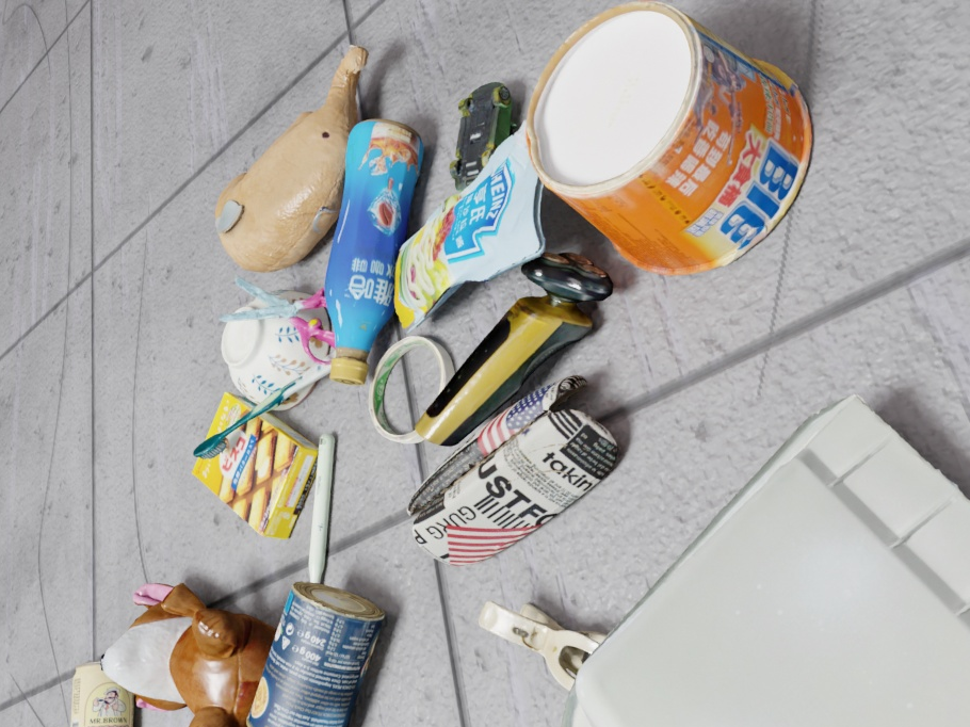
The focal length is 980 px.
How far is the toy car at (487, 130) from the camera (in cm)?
76.5
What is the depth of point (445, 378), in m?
0.77
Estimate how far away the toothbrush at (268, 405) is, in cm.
85.9
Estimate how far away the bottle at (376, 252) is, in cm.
81.5
